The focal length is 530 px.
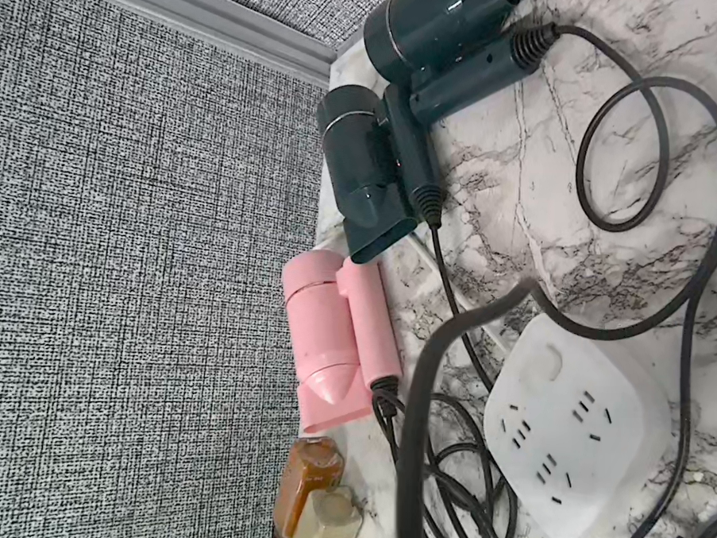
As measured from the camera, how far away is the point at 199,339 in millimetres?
694

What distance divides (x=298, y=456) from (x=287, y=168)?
0.375 meters

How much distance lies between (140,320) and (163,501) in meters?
0.191

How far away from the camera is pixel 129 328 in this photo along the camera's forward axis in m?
0.662

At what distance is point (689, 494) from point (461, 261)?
0.234m

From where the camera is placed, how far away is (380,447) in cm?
49.3

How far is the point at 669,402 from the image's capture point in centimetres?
25.1

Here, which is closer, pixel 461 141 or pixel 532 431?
pixel 532 431

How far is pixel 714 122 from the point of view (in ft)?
0.819

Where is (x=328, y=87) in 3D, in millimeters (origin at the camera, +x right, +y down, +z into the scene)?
(-36, -243, 798)

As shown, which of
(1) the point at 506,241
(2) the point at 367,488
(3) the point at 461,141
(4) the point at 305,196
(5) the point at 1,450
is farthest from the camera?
(4) the point at 305,196

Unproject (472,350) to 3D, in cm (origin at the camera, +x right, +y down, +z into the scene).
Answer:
(8.7, 5.7, 39.2)

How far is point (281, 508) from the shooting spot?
0.558 metres

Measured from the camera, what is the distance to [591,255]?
0.311 m

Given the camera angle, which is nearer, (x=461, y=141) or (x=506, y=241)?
(x=506, y=241)

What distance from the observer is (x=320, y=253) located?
55.7cm

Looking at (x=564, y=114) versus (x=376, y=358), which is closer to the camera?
(x=564, y=114)

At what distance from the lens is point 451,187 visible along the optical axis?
1.484ft

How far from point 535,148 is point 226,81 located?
49.4cm

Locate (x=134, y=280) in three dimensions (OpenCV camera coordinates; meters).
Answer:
(-0.241, 0.013, 0.669)

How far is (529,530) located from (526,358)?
0.110 metres

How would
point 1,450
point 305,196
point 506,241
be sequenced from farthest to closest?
point 305,196 > point 1,450 > point 506,241

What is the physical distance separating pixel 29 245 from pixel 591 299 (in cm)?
56.9
